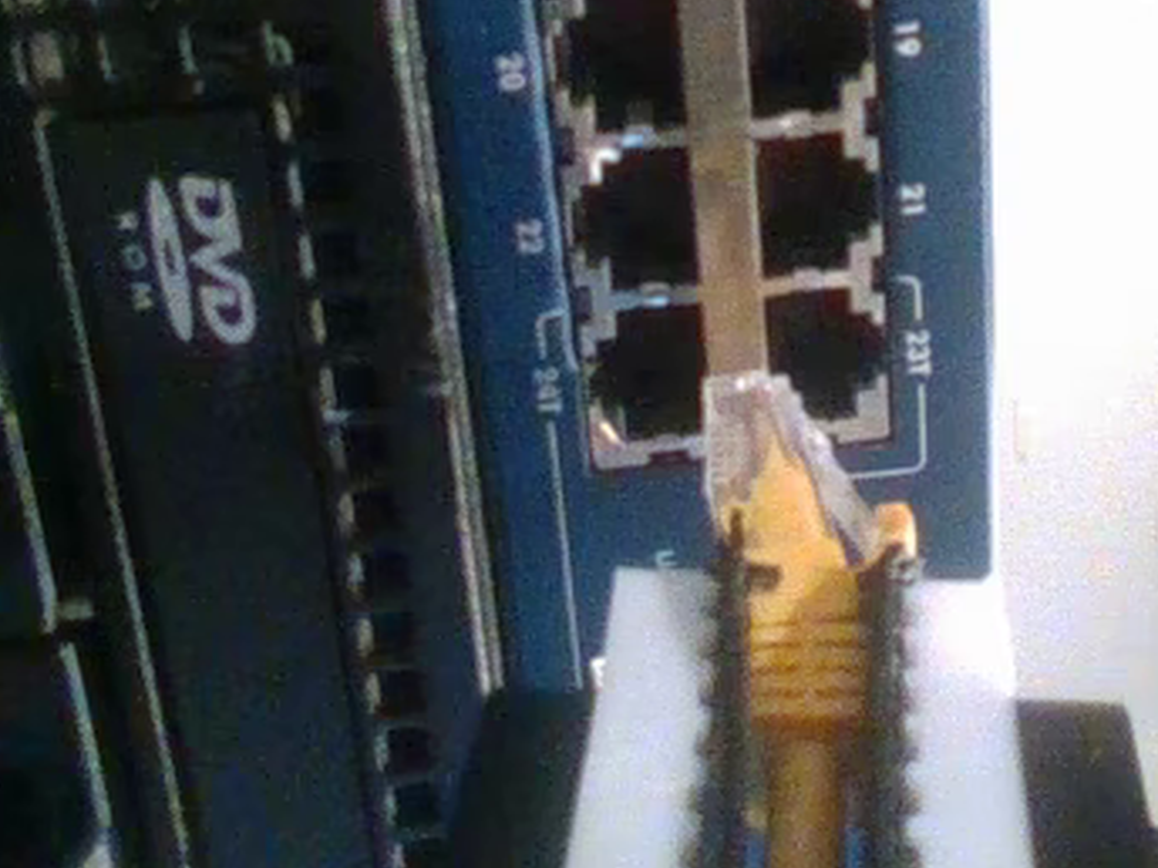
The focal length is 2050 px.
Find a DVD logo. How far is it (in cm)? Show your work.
Location: (193, 233)
Endpoints: (184, 177), (215, 339)
Size in pixels = sqrt((215 - 184)**2 + (339 - 177)**2) = 165 px
Physical size ~ 1.3 cm
Depth = focal length * physical size / size in pixels = 2050 * 1.3 / 165 = 16.2 cm
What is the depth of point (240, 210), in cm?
14.8
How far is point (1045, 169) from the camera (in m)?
2.998
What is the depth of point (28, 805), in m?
0.163
